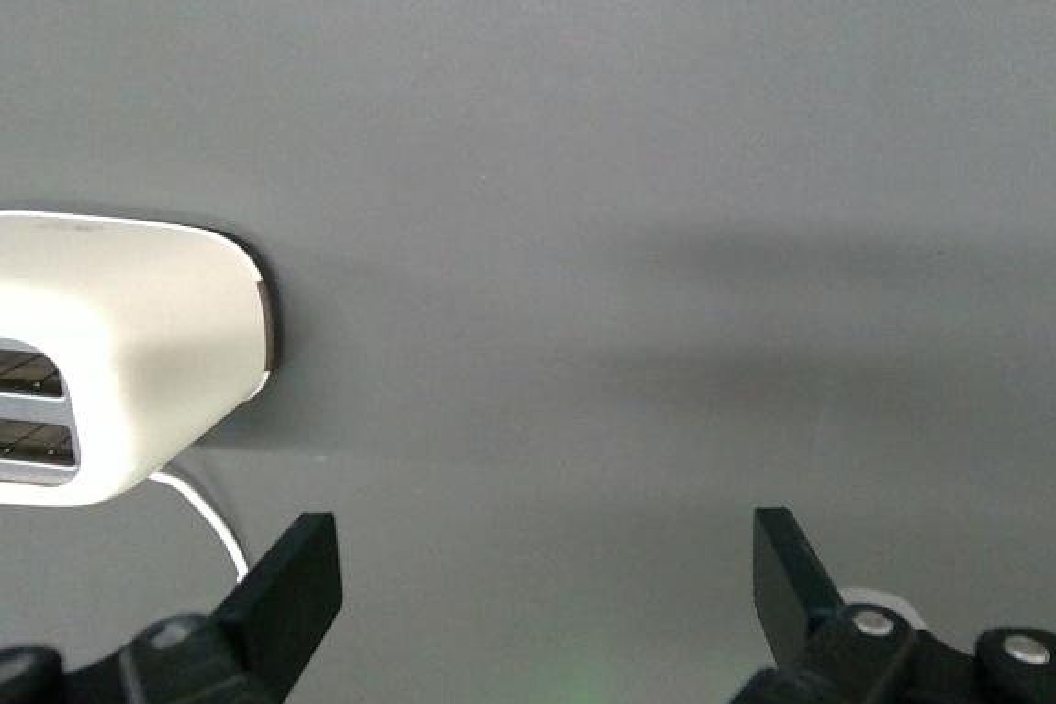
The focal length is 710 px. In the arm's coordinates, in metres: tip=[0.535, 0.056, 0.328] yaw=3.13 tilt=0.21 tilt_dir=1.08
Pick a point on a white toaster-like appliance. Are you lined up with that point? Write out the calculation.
White toaster-like appliance: pixel (111, 372)
Spot straight below the gripper: (624, 245)
Gap right in the picture ≈ -0.261 m
Gap up in the picture ≈ -0.032 m
Picture right, in the arm's axes = (cos(yaw), sin(yaw)) = (cos(3.13), sin(3.13)) = (-1.000, 0.012)
Picture up, in the arm's axes = (-sin(yaw), cos(yaw)) = (-0.012, -1.000)
Move = gap right × picture right + gap up × picture up = -0.261 × (-1.000, 0.012) + (-0.032) × (-0.012, -1.000) = (0.261, 0.029) m
New position = tip + move = (0.535, 0.056) + (0.261, 0.029) = (0.796, 0.085) m
Distance to move = √(0.261² + 0.029²) = 0.263 m
Lined up (within 0.02 m)? 0.263 ≥ 0.02, so no
